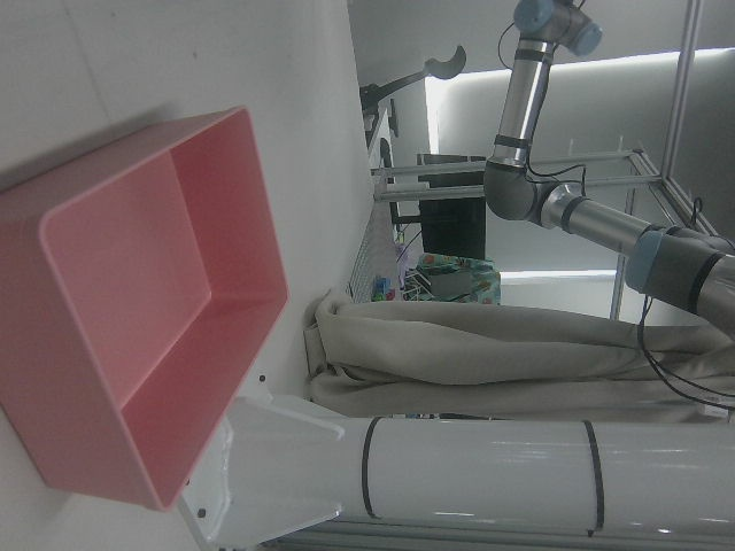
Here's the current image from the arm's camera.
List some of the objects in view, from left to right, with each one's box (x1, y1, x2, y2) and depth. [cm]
1. pink plastic box: [0, 108, 287, 510], 53.5 cm
2. beige cloth: [305, 293, 735, 422], 99.2 cm
3. metal frame: [373, 0, 717, 319], 150.9 cm

